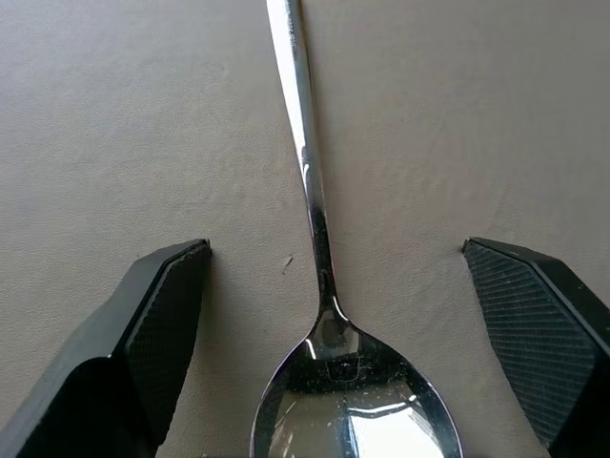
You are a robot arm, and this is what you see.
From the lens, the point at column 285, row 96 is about 4.7 inches away.
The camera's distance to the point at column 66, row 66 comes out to 5.2 inches.
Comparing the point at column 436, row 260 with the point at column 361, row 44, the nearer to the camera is the point at column 436, row 260.
